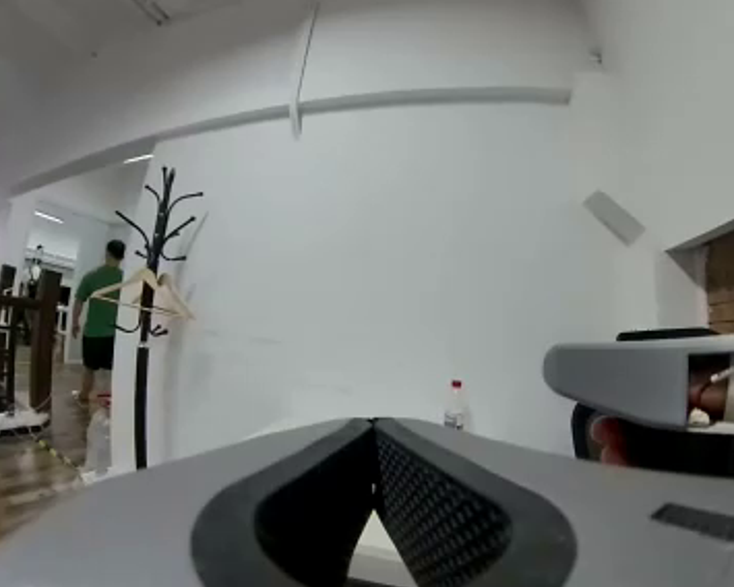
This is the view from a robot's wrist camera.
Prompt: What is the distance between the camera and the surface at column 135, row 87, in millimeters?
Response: 1859

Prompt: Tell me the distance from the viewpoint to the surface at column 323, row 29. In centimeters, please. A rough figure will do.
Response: 143

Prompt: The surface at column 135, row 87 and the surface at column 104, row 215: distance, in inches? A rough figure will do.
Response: 46

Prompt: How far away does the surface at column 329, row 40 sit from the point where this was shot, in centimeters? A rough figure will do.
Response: 140

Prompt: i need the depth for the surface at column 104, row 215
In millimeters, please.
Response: 2287

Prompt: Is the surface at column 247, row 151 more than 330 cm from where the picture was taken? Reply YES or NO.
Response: NO

